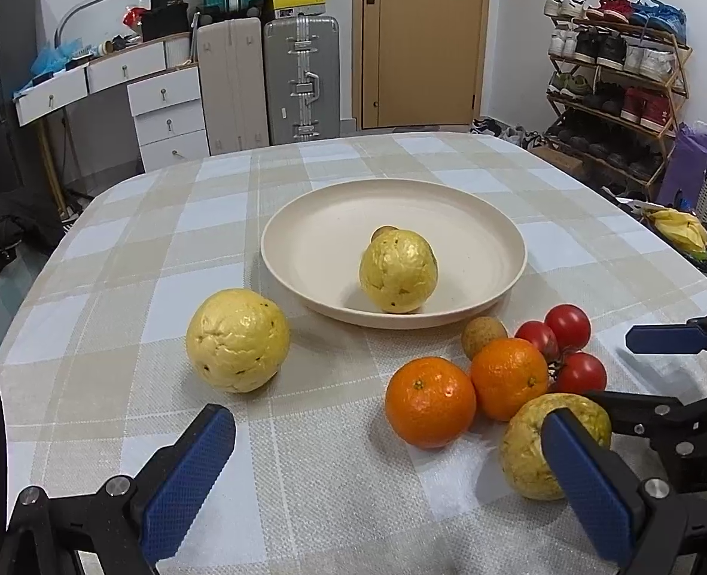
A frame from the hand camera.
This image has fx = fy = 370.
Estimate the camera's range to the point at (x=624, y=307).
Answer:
27.7 cm
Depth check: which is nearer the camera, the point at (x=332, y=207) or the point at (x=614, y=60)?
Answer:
the point at (x=332, y=207)
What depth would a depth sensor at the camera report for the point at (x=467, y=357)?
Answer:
23.2 cm
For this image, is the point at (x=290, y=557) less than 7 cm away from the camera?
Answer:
no
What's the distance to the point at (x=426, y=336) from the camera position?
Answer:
26.2 cm
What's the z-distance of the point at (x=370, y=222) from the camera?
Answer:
38.7 cm
